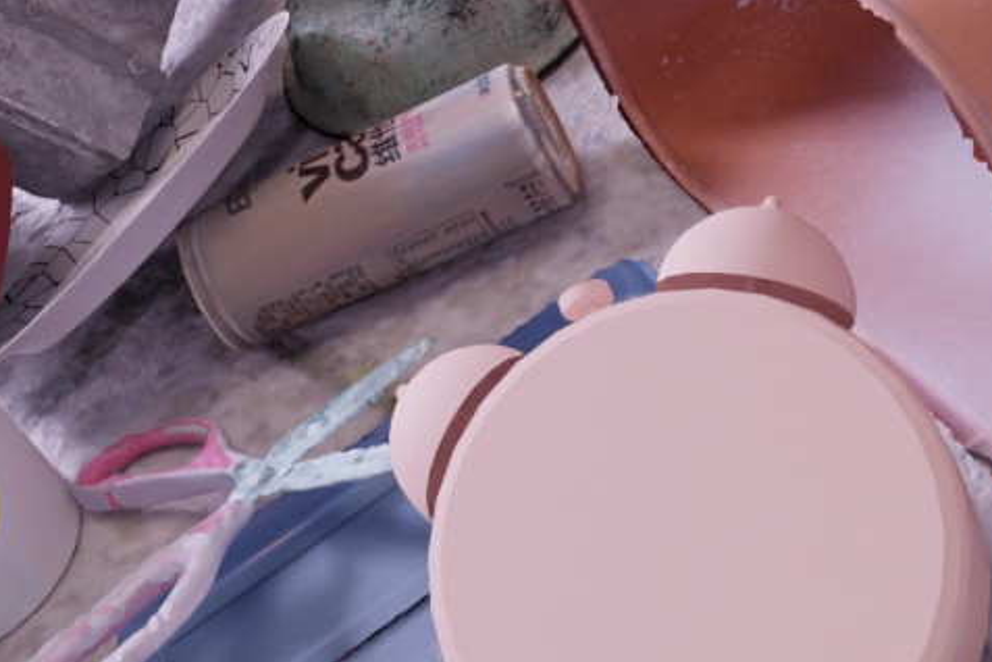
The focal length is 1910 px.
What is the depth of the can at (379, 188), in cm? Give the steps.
Edges: (192, 295), (563, 123)
Actual span ~ 14.3 cm
Span in the image = sqrt((563 - 192)**2 + (295 - 123)**2) = 409 px
Depth = focal length * actual span / span in the image = 1910 * 14.3 / 409 = 66.8 cm
